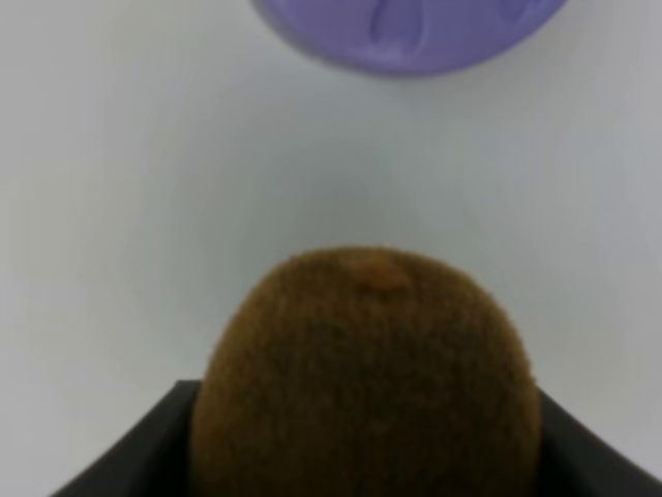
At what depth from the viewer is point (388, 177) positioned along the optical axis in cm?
18.3

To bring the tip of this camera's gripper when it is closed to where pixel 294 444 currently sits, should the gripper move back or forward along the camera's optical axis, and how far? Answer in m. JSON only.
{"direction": "back", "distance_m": 0.026}

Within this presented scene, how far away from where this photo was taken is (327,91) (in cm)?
17.4

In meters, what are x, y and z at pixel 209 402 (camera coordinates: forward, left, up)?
(0.099, 0.020, -0.024)

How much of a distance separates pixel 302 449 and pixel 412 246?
0.10m

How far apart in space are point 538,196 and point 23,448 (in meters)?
0.17

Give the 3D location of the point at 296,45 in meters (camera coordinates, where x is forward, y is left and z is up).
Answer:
(0.169, 0.010, 0.055)

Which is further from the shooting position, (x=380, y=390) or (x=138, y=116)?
(x=138, y=116)

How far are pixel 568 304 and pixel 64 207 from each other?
15.5cm

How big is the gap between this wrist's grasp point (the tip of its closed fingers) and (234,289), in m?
0.07

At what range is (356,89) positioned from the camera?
0.576 feet

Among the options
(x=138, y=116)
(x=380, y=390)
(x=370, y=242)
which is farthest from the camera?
(x=370, y=242)

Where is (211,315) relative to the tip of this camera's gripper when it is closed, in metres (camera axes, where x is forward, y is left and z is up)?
(0.062, 0.038, 0.011)

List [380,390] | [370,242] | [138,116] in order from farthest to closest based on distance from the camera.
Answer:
1. [370,242]
2. [138,116]
3. [380,390]

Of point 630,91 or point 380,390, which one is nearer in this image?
point 380,390

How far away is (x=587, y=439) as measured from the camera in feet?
0.30

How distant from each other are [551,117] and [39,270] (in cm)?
15.2

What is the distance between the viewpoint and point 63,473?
0.18m

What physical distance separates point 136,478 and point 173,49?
11.5 centimetres

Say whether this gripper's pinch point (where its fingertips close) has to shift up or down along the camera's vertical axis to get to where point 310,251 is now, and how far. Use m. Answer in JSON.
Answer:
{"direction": "up", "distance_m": 0.030}

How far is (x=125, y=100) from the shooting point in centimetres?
16.4

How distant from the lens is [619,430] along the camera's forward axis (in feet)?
0.73

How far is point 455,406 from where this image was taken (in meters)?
0.10

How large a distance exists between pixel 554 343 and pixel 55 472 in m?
0.16

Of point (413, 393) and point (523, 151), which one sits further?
point (523, 151)

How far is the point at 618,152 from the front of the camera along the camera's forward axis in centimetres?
19.7

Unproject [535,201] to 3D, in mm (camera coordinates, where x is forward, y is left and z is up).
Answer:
(195, -62, 15)
